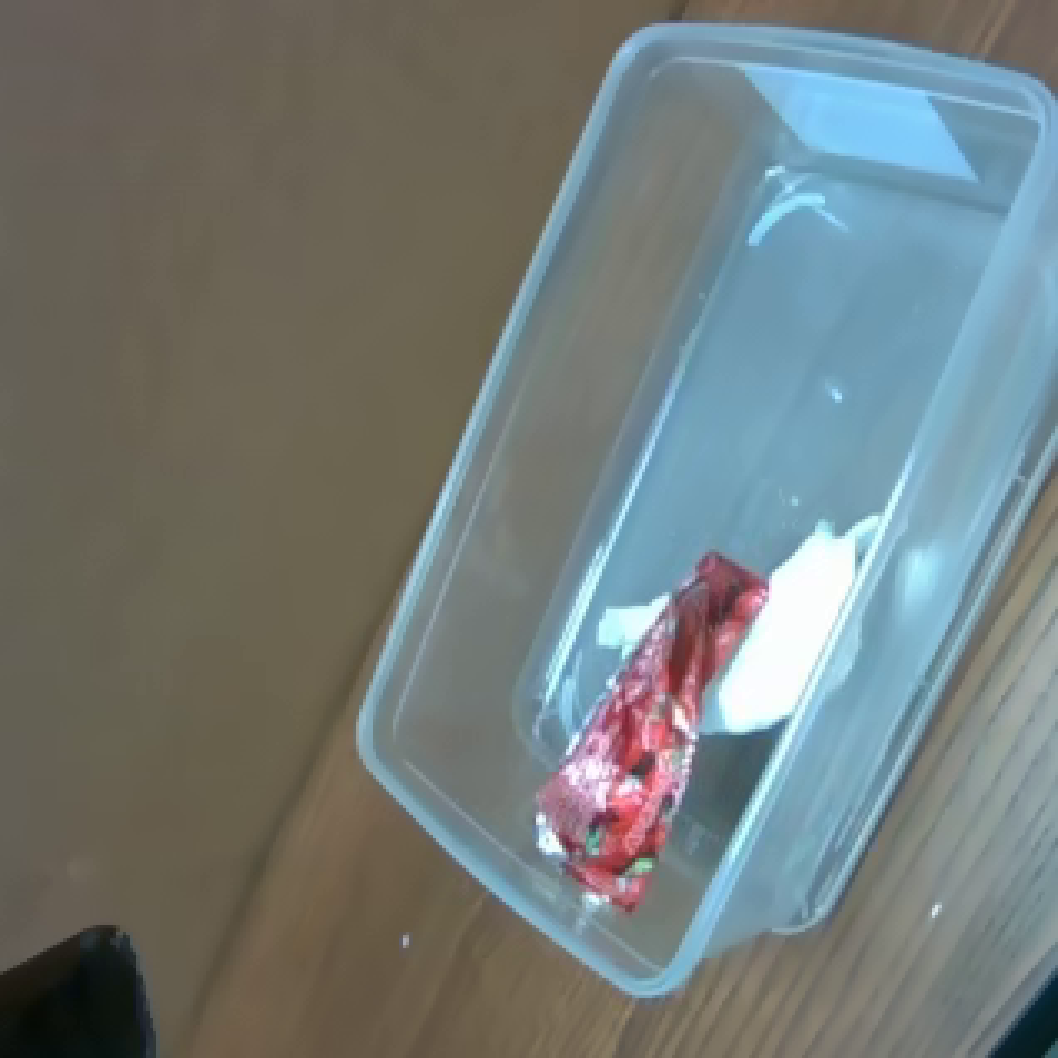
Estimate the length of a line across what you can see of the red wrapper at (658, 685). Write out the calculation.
Actual size ~ 13.2 cm
Edge pixels: (578, 880), (712, 554)
Size in the image = sqrt((712 - 578)**2 + (880 - 554)**2) = 352 px
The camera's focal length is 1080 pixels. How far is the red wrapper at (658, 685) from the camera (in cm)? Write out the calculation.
Depth = focal length * actual size / size in the image = 1080 * 13.2 / 352 = 40.5 cm
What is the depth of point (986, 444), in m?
0.38
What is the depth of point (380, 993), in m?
0.58
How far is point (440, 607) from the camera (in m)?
0.45
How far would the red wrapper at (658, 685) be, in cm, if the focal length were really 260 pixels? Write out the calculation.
Depth = focal length * actual size / size in the image = 260 * 13.2 / 352 = 9.8 cm
